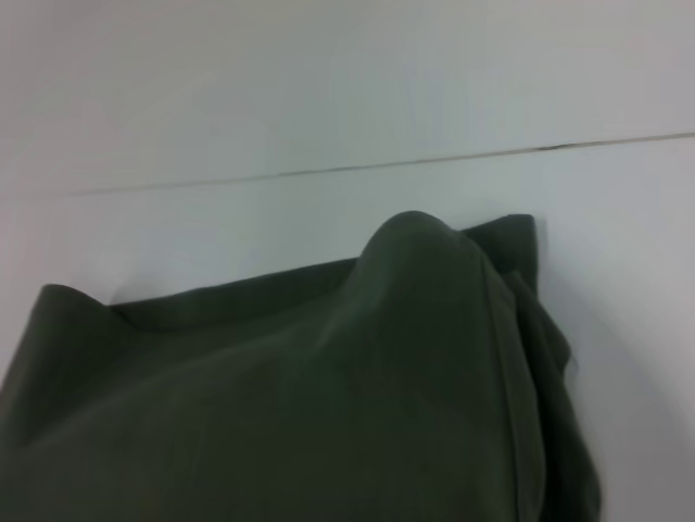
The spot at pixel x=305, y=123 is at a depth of 38.9cm.
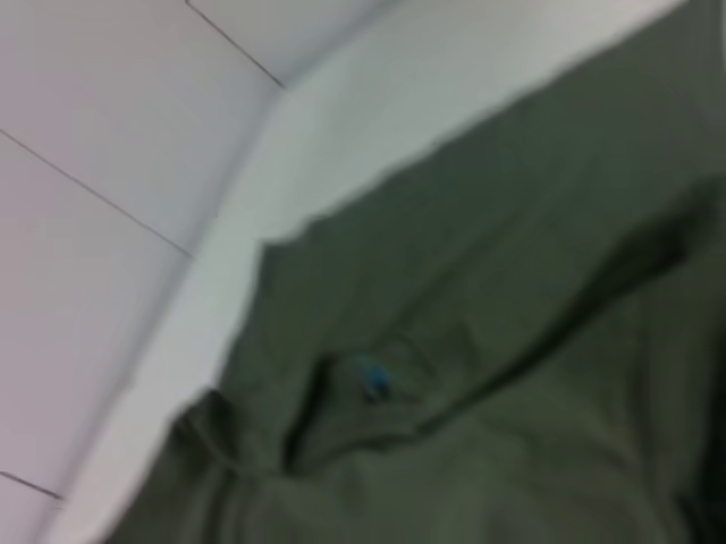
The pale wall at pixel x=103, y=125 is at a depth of 98.6cm.
